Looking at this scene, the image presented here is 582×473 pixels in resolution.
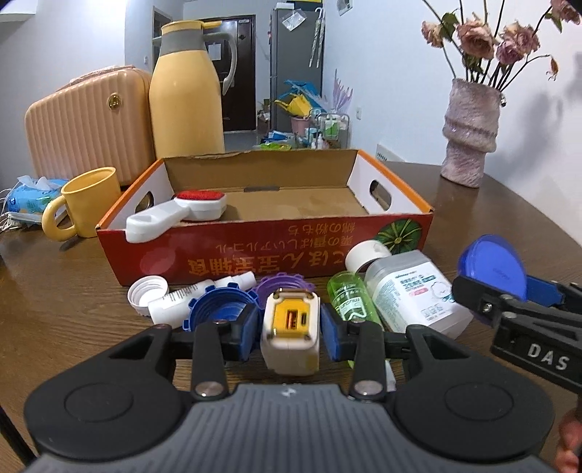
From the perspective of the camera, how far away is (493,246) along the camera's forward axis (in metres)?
0.158

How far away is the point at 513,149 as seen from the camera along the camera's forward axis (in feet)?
1.695

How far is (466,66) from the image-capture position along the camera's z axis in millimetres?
372

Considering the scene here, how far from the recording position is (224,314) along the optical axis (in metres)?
0.168

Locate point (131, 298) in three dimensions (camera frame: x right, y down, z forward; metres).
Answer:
(-0.144, 0.051, 0.213)

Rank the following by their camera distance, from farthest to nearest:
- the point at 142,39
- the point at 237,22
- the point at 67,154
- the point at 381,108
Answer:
the point at 237,22, the point at 142,39, the point at 381,108, the point at 67,154

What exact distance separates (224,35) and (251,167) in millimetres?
259

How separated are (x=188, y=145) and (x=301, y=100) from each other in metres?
2.266

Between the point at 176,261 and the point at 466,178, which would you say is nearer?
the point at 176,261

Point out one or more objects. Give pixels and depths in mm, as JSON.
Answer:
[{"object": "charger", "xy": [290, 329], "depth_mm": 130}, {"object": "tabletop", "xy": [72, 328], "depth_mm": 191}, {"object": "cardboard box", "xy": [262, 247], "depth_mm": 233}]

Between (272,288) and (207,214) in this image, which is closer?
(272,288)

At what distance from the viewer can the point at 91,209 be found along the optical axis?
0.987ft

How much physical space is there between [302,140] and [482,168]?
206.8 centimetres

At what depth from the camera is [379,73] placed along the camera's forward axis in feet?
4.266

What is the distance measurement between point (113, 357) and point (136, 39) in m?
3.229

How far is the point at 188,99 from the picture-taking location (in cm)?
39.5

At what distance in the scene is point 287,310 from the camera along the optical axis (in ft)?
0.458

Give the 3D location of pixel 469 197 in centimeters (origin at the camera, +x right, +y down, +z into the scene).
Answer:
(37.1, -9.5, 46.7)
